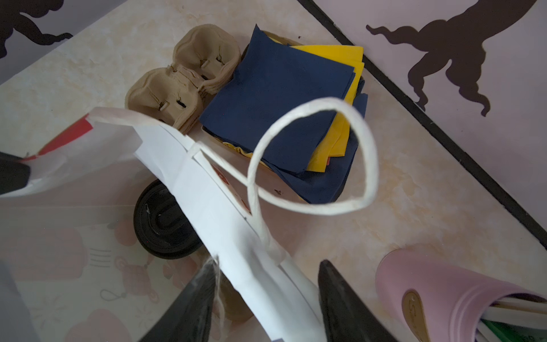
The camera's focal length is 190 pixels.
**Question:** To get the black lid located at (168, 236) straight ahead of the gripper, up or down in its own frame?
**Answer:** down

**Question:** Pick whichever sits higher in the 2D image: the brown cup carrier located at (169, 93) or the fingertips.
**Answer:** the brown cup carrier located at (169, 93)

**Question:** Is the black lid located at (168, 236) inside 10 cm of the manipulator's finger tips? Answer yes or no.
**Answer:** no

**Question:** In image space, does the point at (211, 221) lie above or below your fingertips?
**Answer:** above

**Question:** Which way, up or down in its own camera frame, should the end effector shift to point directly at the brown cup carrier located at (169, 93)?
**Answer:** up

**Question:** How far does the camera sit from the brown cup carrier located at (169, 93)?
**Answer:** 35.3 cm

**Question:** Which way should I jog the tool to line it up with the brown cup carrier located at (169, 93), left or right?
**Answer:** left

